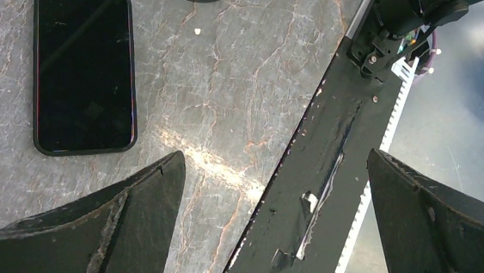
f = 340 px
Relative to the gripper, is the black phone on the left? yes
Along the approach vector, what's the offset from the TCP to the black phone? I'd say 117mm.
